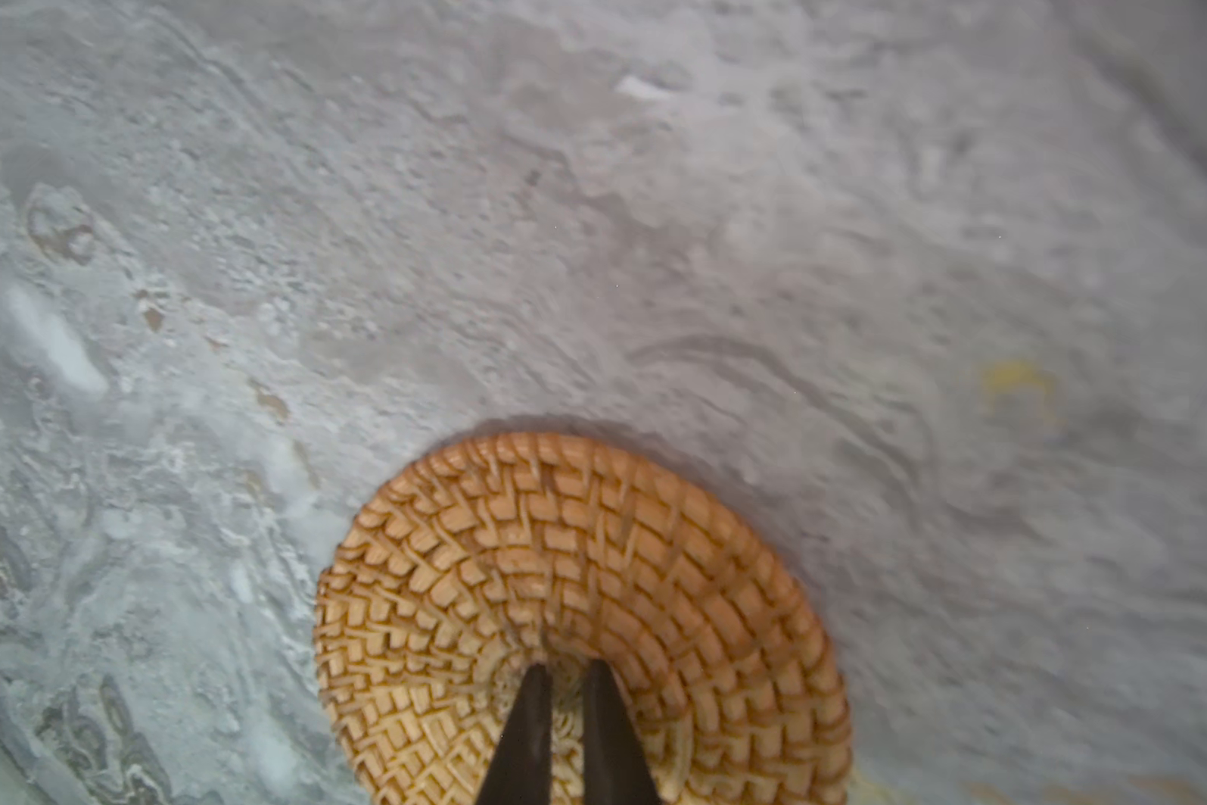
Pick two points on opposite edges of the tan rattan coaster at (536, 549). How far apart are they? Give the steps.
Actual size ≈ 10.3 cm
Opposite edges: (317, 649), (831, 649)
Size in pixels = 831 − 317 = 514 px
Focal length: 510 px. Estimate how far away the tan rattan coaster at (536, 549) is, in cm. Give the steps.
Distance from the camera = focal length × actual size ÷ size in pixels = 510 × 10.3 ÷ 514 = 10.2 cm
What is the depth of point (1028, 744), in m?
0.083
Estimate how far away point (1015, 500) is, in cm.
7.6
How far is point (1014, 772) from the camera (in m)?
0.085
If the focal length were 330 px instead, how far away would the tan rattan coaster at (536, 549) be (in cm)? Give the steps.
Distance from the camera = focal length × actual size ÷ size in pixels = 330 × 10.3 ÷ 514 = 6.6 cm
